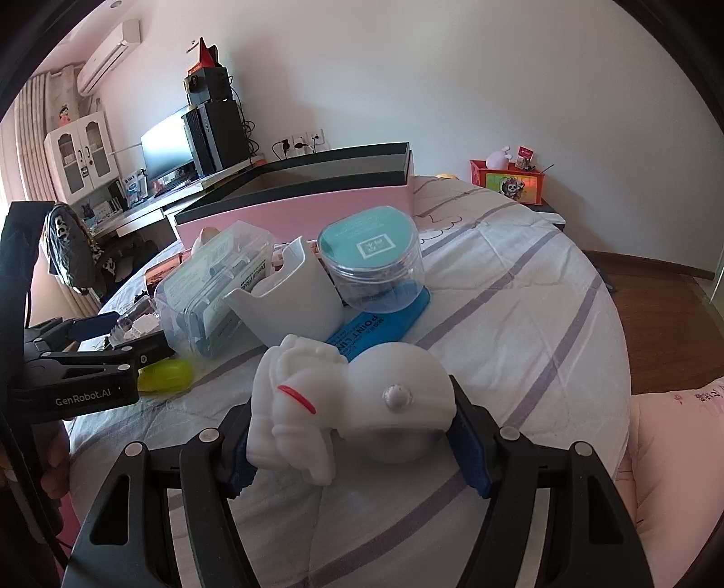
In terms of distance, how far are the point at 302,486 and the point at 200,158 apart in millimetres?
1456

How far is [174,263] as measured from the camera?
0.203m

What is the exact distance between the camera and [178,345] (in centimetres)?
14.1

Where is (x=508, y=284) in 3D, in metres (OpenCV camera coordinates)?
(0.100, -0.017, 0.164)

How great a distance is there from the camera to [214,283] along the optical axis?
0.150 meters

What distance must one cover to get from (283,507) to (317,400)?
0.052 meters

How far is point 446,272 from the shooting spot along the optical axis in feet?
0.607

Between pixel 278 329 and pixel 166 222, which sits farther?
pixel 166 222

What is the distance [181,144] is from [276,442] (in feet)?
5.898

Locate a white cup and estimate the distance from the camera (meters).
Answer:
[294,294], 0.133 meters

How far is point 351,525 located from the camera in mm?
78

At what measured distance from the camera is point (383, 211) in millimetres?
148

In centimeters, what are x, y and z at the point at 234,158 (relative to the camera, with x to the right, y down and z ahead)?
(-61.8, -76.6, 116.7)

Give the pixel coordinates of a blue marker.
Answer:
(380, 326)

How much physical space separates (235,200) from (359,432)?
26.6 centimetres

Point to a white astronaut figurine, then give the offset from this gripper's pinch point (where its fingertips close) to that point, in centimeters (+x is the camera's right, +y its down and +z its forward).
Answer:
(353,394), offset (-0.2, -1.0, -4.5)

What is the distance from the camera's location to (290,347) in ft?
0.317

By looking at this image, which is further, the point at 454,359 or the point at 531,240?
the point at 531,240

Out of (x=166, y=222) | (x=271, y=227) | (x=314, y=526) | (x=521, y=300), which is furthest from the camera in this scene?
(x=166, y=222)

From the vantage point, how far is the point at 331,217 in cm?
25.1

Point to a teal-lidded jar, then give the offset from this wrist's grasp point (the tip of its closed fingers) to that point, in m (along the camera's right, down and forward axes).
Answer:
(376, 263), offset (0.007, -0.057, -0.008)
